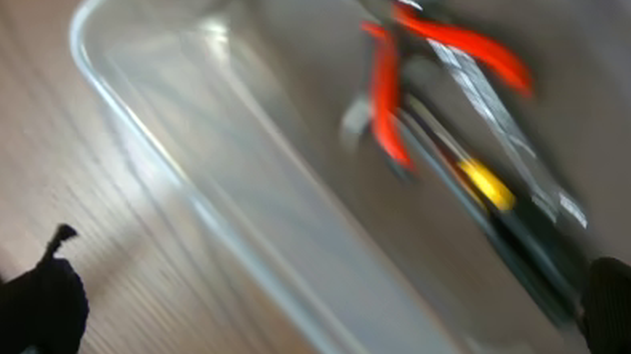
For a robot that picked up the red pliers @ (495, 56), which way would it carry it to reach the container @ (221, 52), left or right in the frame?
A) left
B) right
A
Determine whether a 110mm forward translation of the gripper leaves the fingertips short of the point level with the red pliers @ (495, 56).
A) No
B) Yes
B
